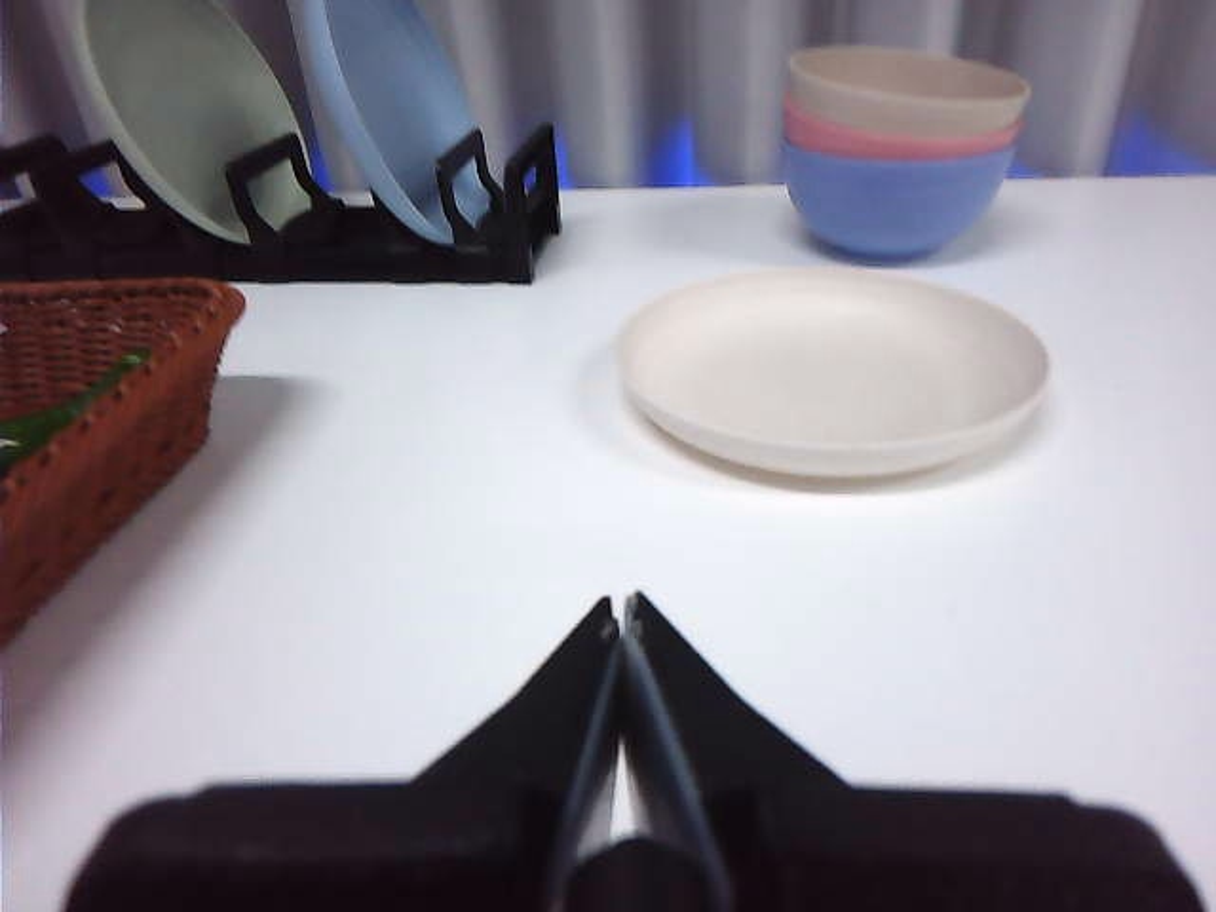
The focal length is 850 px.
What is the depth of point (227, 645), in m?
0.297
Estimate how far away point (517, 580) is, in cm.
32.1
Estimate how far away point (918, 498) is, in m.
0.353
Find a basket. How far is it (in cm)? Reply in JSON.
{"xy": [103, 409], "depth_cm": 30.7}
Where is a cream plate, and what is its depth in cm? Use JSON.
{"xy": [833, 363], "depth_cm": 44.6}
